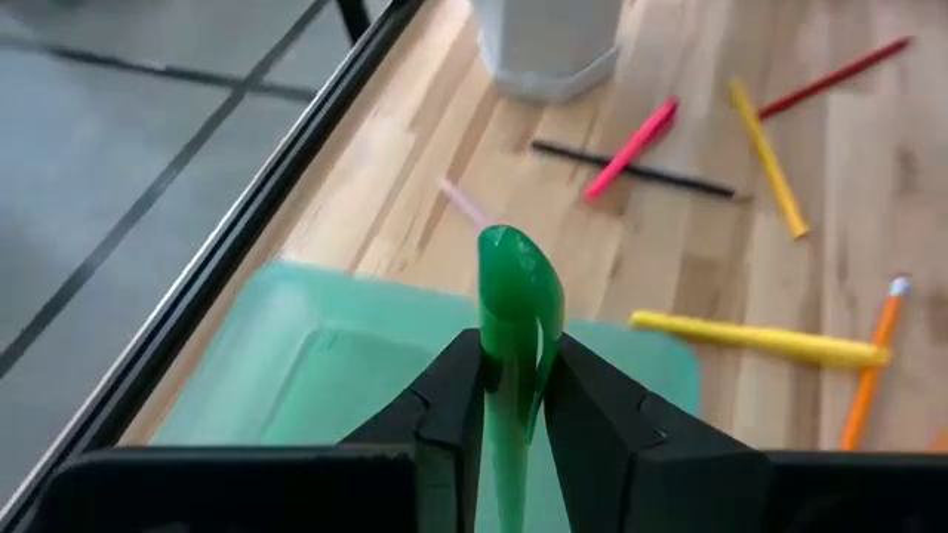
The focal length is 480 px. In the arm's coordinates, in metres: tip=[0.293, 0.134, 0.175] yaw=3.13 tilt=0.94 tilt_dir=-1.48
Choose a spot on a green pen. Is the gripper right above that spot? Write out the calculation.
Green pen: at (516, 296)
Going straight down, the gripper lands at: (521, 354)
Gap right in the picture ≈ 0.001 m
Gap up in the picture ≈ 0.000 m
Picture right, in the arm's axes = (cos(yaw), sin(yaw)) = (cos(3.13), sin(3.13)) = (-1.000, 0.012)
Picture up, in the arm's axes = (-sin(yaw), cos(yaw)) = (-0.012, -1.000)
Move = gap right × picture right + gap up × picture up = 0.001 × (-1.000, 0.012) + 0.000 × (-0.012, -1.000) = (-0.001, 0.000) m
Goal = tip + move = (0.293, 0.134) + (-0.001, 0.000) = (0.292, 0.134) m
Distance to move = √((-0.001)² + 0.000²) = 0.001 m
Lined up (within 0.02 m)? 0.001 < 0.02, so yes
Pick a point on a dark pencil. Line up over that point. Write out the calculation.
Dark pencil: at (634, 168)
Going straight down, the gripper lands at: (521, 354)
Gap right in the picture ≈ 0.087 m
Gap up in the picture ≈ 0.229 m
Picture right, in the arm's axes = (cos(yaw), sin(yaw)) = (cos(3.13), sin(3.13)) = (-1.000, 0.012)
Picture up, in the arm's axes = (-sin(yaw), cos(yaw)) = (-0.012, -1.000)
Move = gap right × picture right + gap up × picture up = 0.087 × (-1.000, 0.012) + 0.229 × (-0.012, -1.000) = (-0.090, -0.228) m
Goal = tip + move = (0.293, 0.134) + (-0.090, -0.228) = (0.203, -0.094) m
Distance to move = √((-0.090)² + (-0.228)²) = 0.245 m
Lined up before moving (within 0.02 m)? 0.245 ≥ 0.02, so no
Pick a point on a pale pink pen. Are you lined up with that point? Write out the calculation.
Pale pink pen: at (462, 203)
Going straight down, the gripper lands at: (521, 354)
Gap right in the picture ≈ -0.048 m
Gap up in the picture ≈ 0.209 m
Picture right, in the arm's axes = (cos(yaw), sin(yaw)) = (cos(3.13), sin(3.13)) = (-1.000, 0.012)
Picture up, in the arm's axes = (-sin(yaw), cos(yaw)) = (-0.012, -1.000)
Move = gap right × picture right + gap up × picture up = -0.048 × (-1.000, 0.012) + 0.209 × (-0.012, -1.000) = (0.045, -0.210) m
Goal = tip + move = (0.293, 0.134) + (0.045, -0.210) = (0.338, -0.076) m
Distance to move = √(0.045² + (-0.210)²) = 0.215 m
Lined up (within 0.02 m)? 0.215 ≥ 0.02, so no
